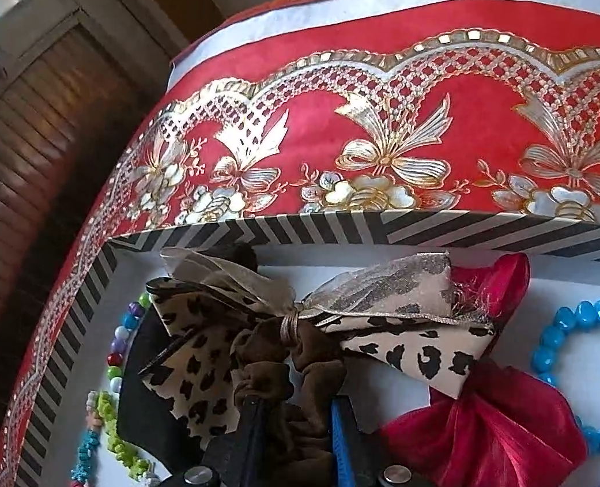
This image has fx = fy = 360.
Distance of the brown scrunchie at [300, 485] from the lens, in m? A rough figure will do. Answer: 0.09 m
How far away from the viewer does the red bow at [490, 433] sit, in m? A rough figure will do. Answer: 0.08 m
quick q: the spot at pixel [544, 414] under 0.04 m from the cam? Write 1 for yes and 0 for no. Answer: 0
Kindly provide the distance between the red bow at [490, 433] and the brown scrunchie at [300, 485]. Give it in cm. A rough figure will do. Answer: 6 cm
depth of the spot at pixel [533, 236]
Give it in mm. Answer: 105 mm
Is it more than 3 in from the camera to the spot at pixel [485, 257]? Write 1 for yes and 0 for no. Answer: 1
